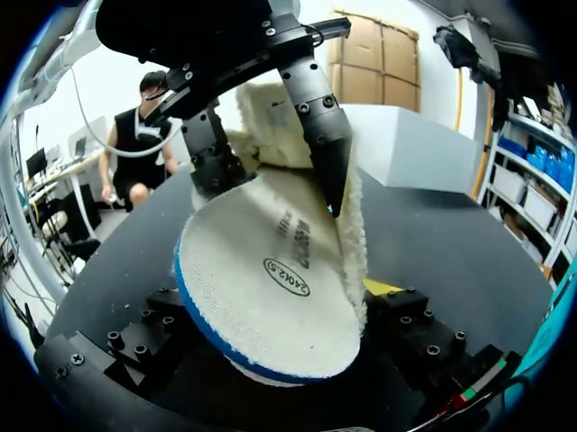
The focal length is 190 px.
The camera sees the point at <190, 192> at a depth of 25.3 cm.
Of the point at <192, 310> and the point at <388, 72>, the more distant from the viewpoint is the point at <388, 72>.
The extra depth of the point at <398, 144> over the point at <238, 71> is 18.4 cm.
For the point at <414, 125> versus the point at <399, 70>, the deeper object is the point at <399, 70>.
